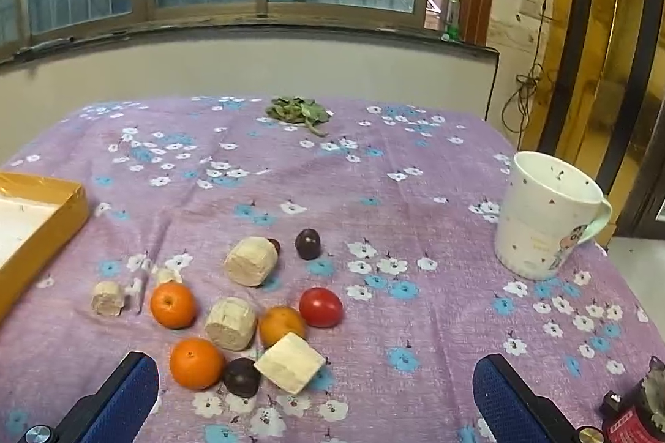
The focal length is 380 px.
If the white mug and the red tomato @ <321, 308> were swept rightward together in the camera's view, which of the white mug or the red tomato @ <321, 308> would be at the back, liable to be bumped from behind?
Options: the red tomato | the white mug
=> the red tomato
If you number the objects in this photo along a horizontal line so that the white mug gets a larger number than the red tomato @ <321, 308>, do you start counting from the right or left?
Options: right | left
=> left
